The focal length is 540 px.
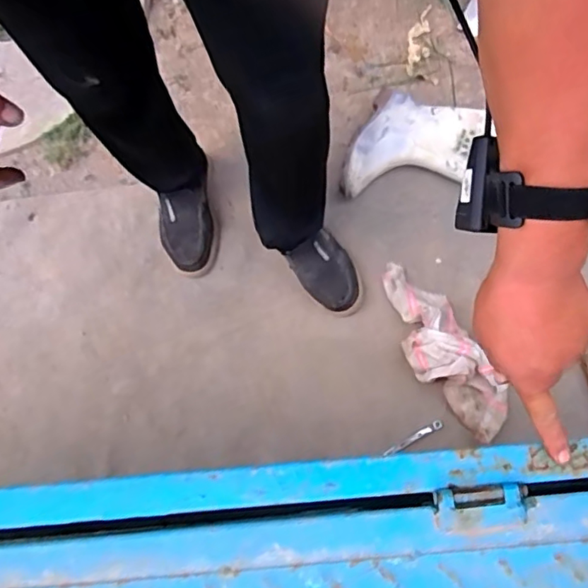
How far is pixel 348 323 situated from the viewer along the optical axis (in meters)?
1.01

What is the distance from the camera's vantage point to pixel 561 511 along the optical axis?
0.39 meters

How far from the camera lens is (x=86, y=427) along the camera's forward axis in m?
1.02

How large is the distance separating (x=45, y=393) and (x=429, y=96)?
36.64 inches

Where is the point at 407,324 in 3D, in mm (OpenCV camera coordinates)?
(216, 54, 980)

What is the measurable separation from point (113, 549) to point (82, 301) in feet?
2.37

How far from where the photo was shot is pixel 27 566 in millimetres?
453

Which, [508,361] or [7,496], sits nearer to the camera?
[508,361]

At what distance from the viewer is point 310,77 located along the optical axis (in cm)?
63.9

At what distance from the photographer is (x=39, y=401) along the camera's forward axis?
1075mm

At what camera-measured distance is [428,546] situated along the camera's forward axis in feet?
1.30

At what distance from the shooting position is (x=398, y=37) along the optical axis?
1193 millimetres

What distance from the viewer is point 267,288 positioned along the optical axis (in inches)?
41.00

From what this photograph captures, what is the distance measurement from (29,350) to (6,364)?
45mm

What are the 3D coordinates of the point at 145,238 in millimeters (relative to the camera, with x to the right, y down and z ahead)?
(-269, -110, 1124)

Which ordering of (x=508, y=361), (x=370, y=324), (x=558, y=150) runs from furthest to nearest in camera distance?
(x=370, y=324) → (x=508, y=361) → (x=558, y=150)

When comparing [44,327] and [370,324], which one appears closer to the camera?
[370,324]

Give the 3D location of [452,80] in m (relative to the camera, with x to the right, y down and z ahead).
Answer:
(0.337, -0.447, 1.081)

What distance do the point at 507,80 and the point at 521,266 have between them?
4.71 inches

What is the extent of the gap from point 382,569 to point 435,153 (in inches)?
32.03

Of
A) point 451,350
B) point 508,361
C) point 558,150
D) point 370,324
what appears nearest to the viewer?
point 558,150

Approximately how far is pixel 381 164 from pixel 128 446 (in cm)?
66.7
